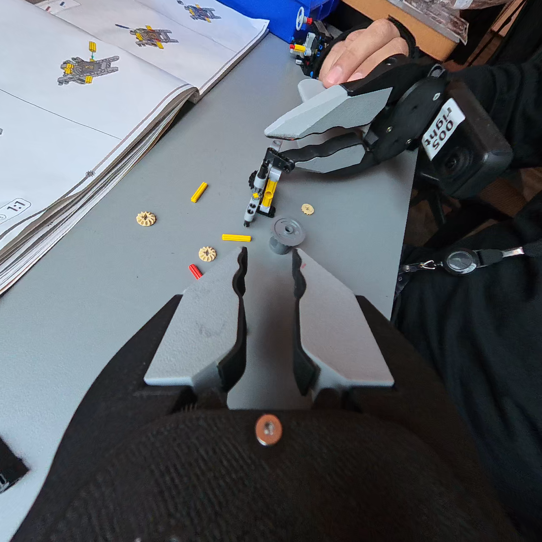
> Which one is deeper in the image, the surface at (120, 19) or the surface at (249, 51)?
The surface at (249, 51)
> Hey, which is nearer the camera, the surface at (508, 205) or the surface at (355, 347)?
The surface at (355, 347)
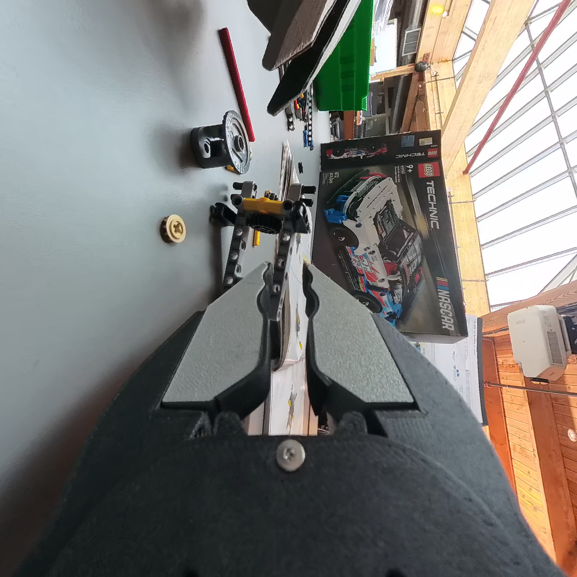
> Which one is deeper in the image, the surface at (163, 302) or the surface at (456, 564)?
The surface at (163, 302)
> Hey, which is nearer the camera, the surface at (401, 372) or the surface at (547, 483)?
The surface at (401, 372)
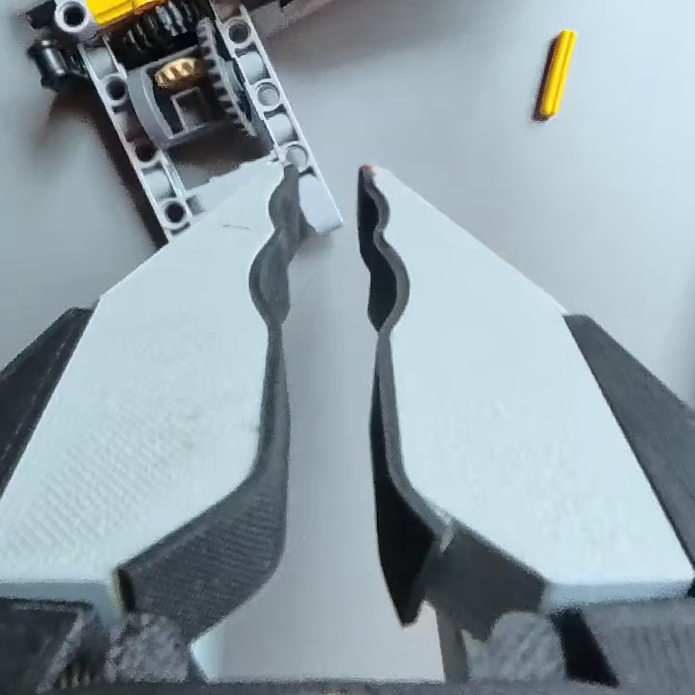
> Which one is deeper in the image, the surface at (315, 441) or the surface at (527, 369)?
The surface at (315, 441)
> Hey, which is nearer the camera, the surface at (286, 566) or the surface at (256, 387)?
The surface at (256, 387)
